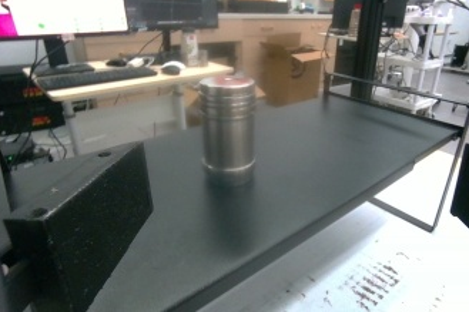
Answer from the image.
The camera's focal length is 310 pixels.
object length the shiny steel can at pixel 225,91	8 centimeters
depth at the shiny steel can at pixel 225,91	21 centimeters
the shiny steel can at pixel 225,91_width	4 centimeters
